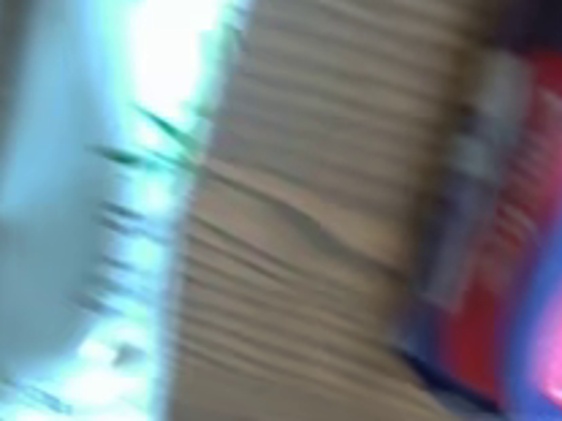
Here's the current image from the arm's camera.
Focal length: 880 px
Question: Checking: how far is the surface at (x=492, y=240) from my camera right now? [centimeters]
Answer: 25.3 centimeters

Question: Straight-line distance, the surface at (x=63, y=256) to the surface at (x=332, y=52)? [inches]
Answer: 4.0 inches

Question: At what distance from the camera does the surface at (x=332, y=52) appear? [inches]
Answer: 10.1 inches

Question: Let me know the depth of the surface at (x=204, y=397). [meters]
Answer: 0.265 meters

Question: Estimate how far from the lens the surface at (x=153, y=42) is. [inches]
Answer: 7.2 inches

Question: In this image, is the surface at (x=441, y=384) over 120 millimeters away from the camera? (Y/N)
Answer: Y

